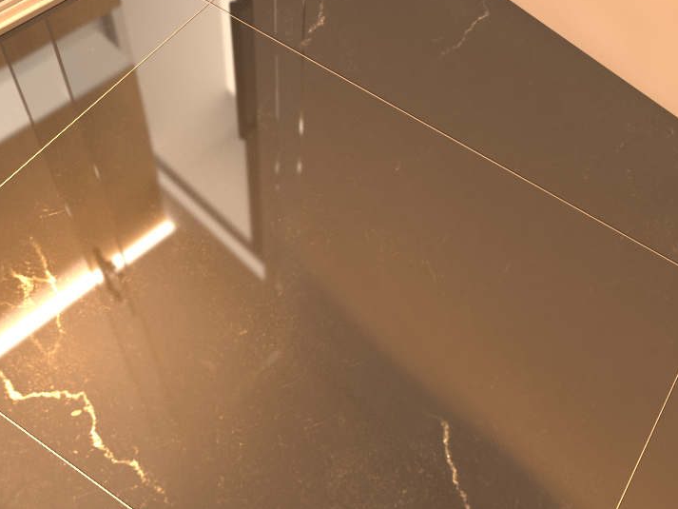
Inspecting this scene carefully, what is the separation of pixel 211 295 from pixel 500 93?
0.83m

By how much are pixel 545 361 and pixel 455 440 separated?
24 centimetres

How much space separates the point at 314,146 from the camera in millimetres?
1841

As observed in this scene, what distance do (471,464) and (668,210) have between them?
74 cm

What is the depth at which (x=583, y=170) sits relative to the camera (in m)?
1.85

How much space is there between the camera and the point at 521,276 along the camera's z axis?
5.60 feet

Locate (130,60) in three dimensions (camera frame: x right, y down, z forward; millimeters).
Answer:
(-472, -441, 1930)

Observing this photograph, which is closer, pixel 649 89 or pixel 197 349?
pixel 197 349

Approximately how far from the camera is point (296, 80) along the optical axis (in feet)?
6.34

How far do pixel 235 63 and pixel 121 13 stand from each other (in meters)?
0.31

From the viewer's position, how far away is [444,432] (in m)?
1.54

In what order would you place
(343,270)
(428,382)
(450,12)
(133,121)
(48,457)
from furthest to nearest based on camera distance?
1. (450,12)
2. (133,121)
3. (343,270)
4. (428,382)
5. (48,457)

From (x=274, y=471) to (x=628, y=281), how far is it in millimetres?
810

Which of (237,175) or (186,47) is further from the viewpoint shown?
(186,47)

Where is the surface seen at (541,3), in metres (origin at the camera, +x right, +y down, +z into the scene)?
(0.50, -0.62, 2.04)

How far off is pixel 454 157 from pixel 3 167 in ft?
3.10

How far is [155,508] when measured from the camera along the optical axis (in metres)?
1.45

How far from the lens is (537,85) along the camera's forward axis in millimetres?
1968

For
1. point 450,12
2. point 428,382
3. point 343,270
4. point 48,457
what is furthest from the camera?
point 450,12

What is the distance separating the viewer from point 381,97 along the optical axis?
6.30 ft

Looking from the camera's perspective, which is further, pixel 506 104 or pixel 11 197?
pixel 506 104

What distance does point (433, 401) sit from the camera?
157 centimetres

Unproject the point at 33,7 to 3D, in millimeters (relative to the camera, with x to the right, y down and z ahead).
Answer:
(-702, -570, 1966)
